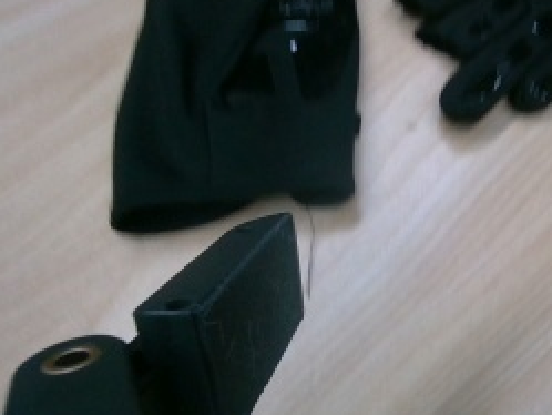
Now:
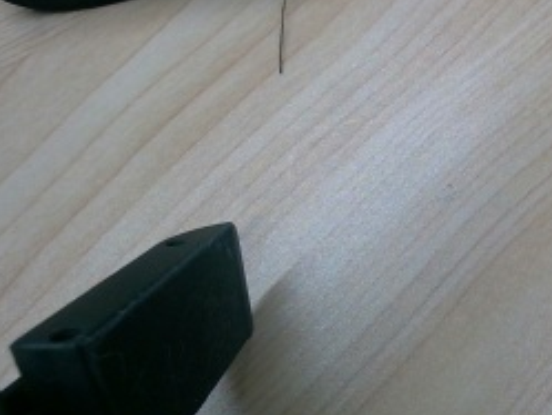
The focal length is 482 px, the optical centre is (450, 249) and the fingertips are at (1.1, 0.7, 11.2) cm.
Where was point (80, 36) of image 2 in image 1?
[169, 254]
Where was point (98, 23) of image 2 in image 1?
[182, 243]
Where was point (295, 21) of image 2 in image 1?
[319, 255]
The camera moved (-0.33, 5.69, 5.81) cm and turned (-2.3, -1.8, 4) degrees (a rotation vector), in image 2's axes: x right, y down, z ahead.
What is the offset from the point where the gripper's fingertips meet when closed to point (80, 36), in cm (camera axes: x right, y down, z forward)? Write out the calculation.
Match in image 1: (169, 254)
Lens distortion: small
Corrected for the turn = (169, 254) rotated by (2.3, 1.8, -4) degrees = (189, 253)
Shift in y = 253 - 36 = 217 px
Pixels from centre = 253 - 249 = 4 px
Depth = (focal length × move down - pixels from centre × move ahead) / shift = (482 × 5.69 - 4 × 5.81) / 217 = (2742.58 - 23.24) / 217 = 2719.34 / 217 = 12.5 cm
Right of the camera = (x - centre x) × depth / focal length = (80 - 450) × 12.5 / 482 = -9.6 cm
Down from the camera = (y - centre y) × depth / focal length = (36 - 249) × 12.5 / 482 = -5.5 cm
Offset = (right, down, depth) - fingertips = (-9.6, -5.5, 12.5) - (1.1, 0.7, 11.2) = (-10.7, -6.2, 1.3) cm
Between the fingers? no
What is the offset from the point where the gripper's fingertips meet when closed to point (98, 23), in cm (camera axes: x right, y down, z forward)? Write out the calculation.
Match in image 1: (182, 243)
Lens distortion: small
Corrected for the turn = (182, 243) rotated by (2.3, 1.8, -4) degrees = (201, 242)
Shift in y = 242 - 23 = 219 px
Pixels from centre = 242 - 249 = -7 px
Depth = (focal length × move down - pixels from centre × move ahead) / shift = (482 × 5.69 - (-7) × 5.81) / 219 = (2742.58 - (-40.67)) / 219 = 2783.25 / 219 = 12.7 cm
Right of the camera = (x - centre x) × depth / focal length = (98 - 450) × 12.7 / 482 = -9.3 cm
Down from the camera = (y - centre y) × depth / focal length = (23 - 249) × 12.7 / 482 = -6.0 cm
Offset = (right, down, depth) - fingertips = (-9.3, -6.0, 12.7) - (1.1, 0.7, 11.2) = (-10.4, -6.7, 1.5) cm
Between the fingers? no
